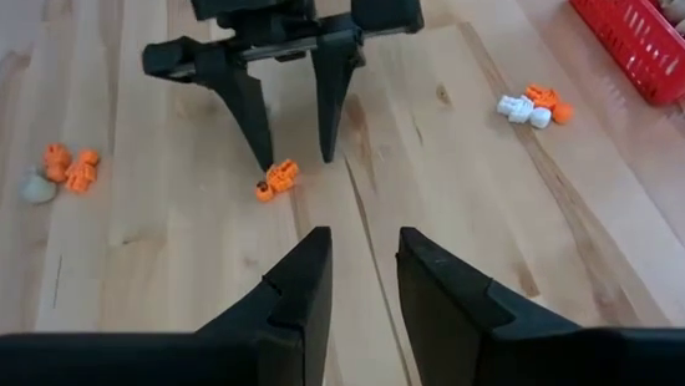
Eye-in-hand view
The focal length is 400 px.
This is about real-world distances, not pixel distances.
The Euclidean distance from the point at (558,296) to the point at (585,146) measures four inches.
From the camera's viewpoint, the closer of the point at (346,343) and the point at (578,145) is the point at (346,343).
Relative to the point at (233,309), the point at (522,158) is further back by eight inches.
